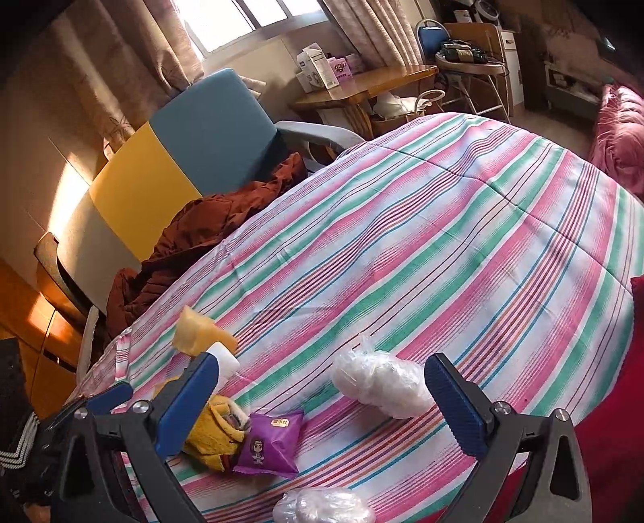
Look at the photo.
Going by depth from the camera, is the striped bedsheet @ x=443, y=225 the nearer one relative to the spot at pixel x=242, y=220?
Yes.
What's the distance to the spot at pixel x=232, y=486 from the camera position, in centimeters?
16.5cm.
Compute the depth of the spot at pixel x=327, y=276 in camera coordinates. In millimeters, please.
273mm.
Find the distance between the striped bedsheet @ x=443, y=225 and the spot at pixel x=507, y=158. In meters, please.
0.191m.
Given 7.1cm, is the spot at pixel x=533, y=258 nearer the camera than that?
No.
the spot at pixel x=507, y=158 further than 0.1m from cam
Yes.
